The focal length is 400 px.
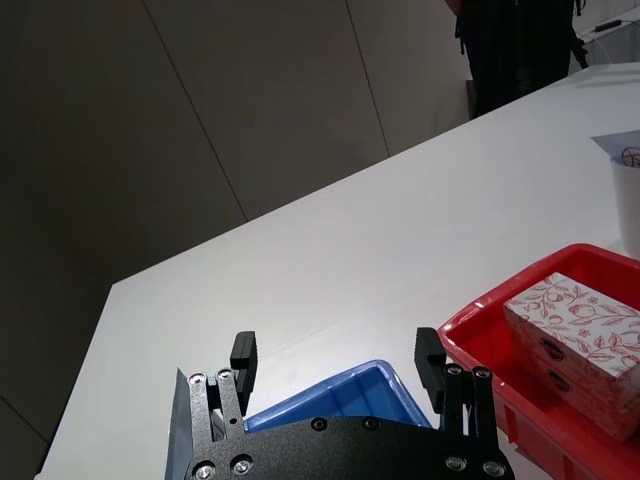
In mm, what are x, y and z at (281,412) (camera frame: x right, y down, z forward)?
(-32, 140, 325)

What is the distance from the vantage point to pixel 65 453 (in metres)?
0.530

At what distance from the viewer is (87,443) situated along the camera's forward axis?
52.8 centimetres

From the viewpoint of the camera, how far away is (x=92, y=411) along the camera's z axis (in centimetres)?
58.3

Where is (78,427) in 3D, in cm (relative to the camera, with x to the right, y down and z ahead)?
(-35.1, 26.7, 56.5)

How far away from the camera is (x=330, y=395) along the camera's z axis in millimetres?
332

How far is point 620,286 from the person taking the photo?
0.358m

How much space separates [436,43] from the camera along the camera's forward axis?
11.061ft

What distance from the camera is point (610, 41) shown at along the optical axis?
2.315 meters

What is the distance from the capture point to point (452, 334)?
13.93 inches

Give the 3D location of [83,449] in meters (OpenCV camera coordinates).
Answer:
(-0.316, 0.275, 0.520)

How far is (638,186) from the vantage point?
1.330 ft
